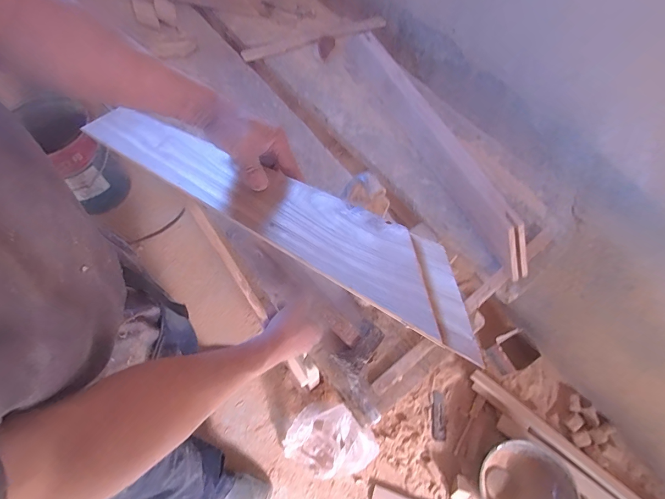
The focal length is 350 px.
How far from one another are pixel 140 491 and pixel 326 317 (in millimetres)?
393

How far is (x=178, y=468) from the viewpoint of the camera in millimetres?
610

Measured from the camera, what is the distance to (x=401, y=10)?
43.91 inches

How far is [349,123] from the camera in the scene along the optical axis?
33.95 inches

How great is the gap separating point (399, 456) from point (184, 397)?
1.016 m

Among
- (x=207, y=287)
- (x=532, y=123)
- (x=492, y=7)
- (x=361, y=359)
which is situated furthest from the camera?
(x=207, y=287)

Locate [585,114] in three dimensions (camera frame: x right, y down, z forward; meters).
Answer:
(0.561, -0.300, 0.766)

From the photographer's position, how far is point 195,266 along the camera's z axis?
1.391 m

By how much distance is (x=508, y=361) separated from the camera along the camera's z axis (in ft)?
4.034

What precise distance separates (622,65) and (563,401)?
1.092 meters

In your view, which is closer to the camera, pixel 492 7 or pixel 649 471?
pixel 492 7

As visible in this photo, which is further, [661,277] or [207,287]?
[207,287]

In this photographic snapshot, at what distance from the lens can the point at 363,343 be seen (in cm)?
58.4

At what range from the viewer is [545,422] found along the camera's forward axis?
3.819 feet

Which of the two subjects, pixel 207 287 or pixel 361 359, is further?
pixel 207 287

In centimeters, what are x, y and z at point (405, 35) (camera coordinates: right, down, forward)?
(24.5, -72.1, 116.4)

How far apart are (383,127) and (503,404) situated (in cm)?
101.2

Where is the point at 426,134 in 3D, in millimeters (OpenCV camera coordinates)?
(216, -263, 791)

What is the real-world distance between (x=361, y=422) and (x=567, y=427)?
1013mm

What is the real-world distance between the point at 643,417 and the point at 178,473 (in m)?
1.306

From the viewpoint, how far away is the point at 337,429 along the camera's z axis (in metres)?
1.097

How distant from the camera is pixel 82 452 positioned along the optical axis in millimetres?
256

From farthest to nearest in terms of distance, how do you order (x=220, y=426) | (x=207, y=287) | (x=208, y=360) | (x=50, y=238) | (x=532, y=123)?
1. (x=207, y=287)
2. (x=220, y=426)
3. (x=532, y=123)
4. (x=208, y=360)
5. (x=50, y=238)
